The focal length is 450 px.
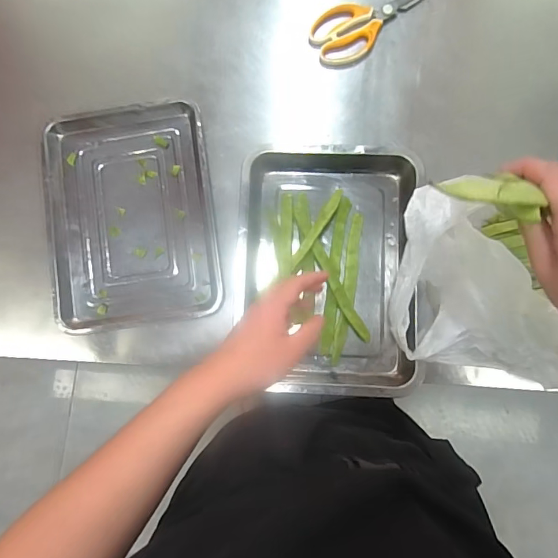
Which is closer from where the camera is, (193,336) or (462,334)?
(462,334)

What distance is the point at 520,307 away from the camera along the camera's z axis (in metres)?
0.568

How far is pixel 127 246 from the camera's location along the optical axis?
0.707 metres

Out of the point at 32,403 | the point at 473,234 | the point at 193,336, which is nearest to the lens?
the point at 473,234

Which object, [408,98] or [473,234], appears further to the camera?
[408,98]

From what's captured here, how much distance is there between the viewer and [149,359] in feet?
2.315

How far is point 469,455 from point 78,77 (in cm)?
144.0

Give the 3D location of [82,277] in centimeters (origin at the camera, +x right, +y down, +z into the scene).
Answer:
(-30.5, -0.2, 70.6)

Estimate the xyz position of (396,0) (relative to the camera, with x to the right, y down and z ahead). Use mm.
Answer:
(188, -444, 726)

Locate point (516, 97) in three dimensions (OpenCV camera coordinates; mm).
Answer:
(374, -286, 716)

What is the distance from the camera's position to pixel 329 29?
72.4 centimetres

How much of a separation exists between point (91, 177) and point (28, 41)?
0.844ft

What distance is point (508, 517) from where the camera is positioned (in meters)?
1.384

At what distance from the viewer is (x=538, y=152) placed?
0.695 m

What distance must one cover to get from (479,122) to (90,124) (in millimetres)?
613

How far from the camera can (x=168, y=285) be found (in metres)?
0.709

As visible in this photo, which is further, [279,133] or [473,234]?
[279,133]

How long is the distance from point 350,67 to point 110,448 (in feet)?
2.098

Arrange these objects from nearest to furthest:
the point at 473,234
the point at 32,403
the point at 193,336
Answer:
the point at 473,234 < the point at 193,336 < the point at 32,403

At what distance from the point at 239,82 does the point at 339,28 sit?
7.11 inches

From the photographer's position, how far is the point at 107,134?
2.380ft

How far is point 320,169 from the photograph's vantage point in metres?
0.696

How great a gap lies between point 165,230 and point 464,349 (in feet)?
1.533
